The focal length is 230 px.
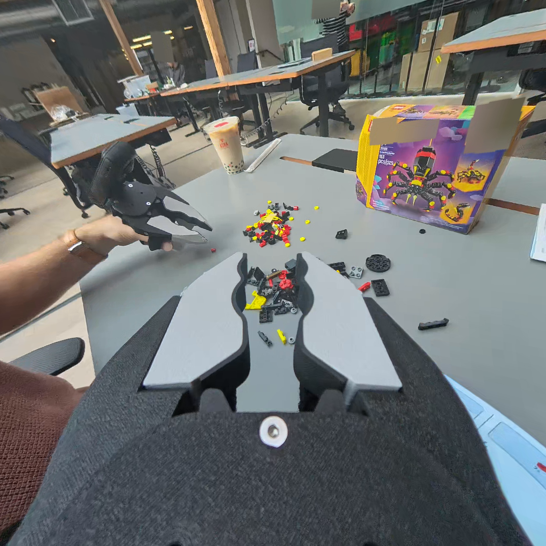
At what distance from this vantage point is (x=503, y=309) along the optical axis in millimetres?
242

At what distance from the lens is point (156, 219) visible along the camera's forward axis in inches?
14.26

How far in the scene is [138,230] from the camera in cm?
34.7

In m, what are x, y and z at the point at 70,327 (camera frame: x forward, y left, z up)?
(1.446, 1.279, -0.344)

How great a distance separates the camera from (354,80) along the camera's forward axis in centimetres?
388.7

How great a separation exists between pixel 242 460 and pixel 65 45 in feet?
26.695

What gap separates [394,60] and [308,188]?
4.290 m

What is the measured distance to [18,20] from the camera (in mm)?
4335

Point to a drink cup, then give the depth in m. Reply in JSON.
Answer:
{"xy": [226, 144], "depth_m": 0.604}

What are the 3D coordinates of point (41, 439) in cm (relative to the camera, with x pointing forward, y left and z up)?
(20.8, 21.1, -15.2)

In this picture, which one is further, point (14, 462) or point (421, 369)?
point (14, 462)

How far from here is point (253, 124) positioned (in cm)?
368.7

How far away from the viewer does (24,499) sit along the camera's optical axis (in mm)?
170

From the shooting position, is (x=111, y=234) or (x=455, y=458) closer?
(x=455, y=458)

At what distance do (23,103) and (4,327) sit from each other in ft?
25.571

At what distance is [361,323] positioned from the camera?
8.2 cm

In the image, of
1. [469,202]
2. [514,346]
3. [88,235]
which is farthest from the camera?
[88,235]

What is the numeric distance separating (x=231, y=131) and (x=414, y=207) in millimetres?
477

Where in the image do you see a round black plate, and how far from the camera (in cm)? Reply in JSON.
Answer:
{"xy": [378, 262], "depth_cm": 31.7}
